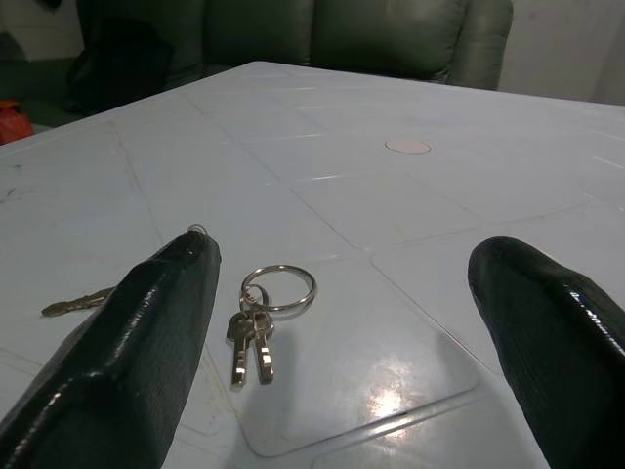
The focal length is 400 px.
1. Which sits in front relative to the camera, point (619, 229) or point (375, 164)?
Point (619, 229)
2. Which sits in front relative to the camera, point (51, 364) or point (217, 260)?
Point (51, 364)
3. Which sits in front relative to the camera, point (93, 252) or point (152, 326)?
Point (152, 326)
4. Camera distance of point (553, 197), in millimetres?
332 millimetres
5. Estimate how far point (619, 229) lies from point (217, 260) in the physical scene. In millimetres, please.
312 millimetres
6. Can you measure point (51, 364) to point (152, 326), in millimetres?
14 millimetres
